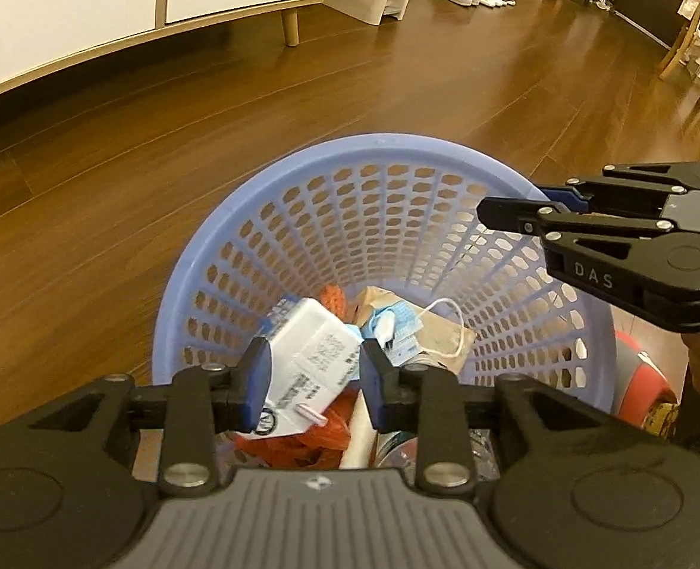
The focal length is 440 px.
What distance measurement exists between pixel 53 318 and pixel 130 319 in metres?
0.080

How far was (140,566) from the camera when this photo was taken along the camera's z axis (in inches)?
1.70

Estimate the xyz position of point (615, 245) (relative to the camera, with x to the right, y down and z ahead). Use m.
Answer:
(0.114, -0.015, 0.168)

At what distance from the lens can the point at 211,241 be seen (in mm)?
241

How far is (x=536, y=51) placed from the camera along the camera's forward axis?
1.452 meters

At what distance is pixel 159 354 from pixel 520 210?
0.205 metres

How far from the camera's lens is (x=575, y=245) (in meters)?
0.180

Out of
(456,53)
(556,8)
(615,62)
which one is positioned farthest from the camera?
(556,8)

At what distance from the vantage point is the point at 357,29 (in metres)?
1.031

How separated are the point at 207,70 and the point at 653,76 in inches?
110.57

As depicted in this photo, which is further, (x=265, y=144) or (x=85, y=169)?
(x=265, y=144)

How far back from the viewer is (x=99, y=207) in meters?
0.459

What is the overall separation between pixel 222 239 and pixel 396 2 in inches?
46.42

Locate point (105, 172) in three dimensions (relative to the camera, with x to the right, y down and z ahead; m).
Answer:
(-0.308, -0.139, 0.494)

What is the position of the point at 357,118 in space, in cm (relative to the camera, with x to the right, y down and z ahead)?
(1.5, -28.2, 72.9)

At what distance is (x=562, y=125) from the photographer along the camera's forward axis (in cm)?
103.6

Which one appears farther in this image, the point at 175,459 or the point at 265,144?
the point at 265,144

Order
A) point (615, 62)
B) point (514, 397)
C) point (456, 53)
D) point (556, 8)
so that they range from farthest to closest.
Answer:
point (556, 8), point (615, 62), point (456, 53), point (514, 397)

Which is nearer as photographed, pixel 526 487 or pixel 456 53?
pixel 526 487

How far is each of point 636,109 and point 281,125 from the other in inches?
65.15

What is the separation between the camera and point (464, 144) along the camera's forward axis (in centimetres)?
78.2

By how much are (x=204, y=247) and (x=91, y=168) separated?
37.8 centimetres

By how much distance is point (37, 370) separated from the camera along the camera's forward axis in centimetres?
32.6
